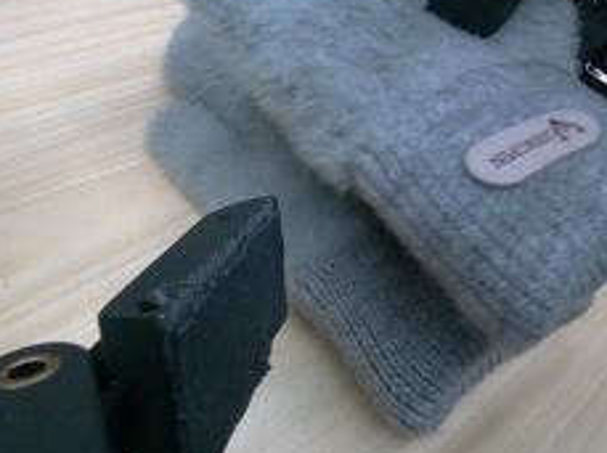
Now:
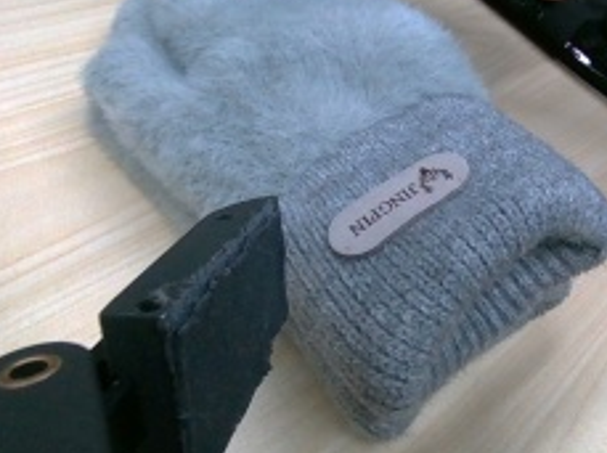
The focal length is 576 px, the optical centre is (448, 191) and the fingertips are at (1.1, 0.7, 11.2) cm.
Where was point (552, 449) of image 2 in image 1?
[579, 451]
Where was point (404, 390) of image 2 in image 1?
[438, 388]
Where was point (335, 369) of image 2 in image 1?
[371, 366]
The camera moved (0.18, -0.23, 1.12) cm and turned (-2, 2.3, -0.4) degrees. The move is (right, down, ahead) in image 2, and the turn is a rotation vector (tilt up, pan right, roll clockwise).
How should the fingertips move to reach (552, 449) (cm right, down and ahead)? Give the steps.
Same point in image 1: (579, 451)
Lens distortion: small
Corrected for the turn = (579, 451) rotated by (2, -2.3, 0.4) degrees = (551, 426)
Shift in y = 426 − 449 = -23 px
Pixels from centre = 426 − 191 = 235 px
Depth = (focal length × move down − pixels from centre × move ahead) / shift = (576 × (-0.23) − 235 × 1.12) / (-23) = (-132.48 − 263.2) / (-23) = -395.68 / (-23) = 17.2 cm
Right of the camera = (x − centre x) × depth / focal length = (552 − 448) × 17.2 / 576 = 3.1 cm
Down from the camera = (y − centre y) × depth / focal length = (449 − 191) × 17.2 / 576 = 7.7 cm
Offset = (right, down, depth) − fingertips = (3.1, 7.7, 17.2) − (1.1, 0.7, 11.2) = (2.0, 7.0, 6.0) cm
If I closed now, would that point be between the fingertips? no
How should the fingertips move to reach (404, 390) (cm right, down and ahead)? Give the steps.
Same point in image 1: (438, 388)
Lens distortion: small
Corrected for the turn = (438, 388) rotated by (2, -2.3, 0.4) degrees = (414, 366)
Shift in y = 366 − 390 = -24 px
Pixels from centre = 366 − 191 = 175 px
Depth = (focal length × move down − pixels from centre × move ahead) / shift = (576 × (-0.23) − 175 × 1.12) / (-24) = (-132.48 − 196) / (-24) = -328.48 / (-24) = 13.7 cm
Right of the camera = (x − centre x) × depth / focal length = (404 − 448) × 13.7 / 576 = -1.0 cm
Down from the camera = (y − centre y) × depth / focal length = (390 − 191) × 13.7 / 576 = 4.7 cm
Offset = (right, down, depth) − fingertips = (-1.0, 4.7, 13.7) − (1.1, 0.7, 11.2) = (-2.1, 4.0, 2.5) cm
If I closed now, would that point be between the fingertips? no
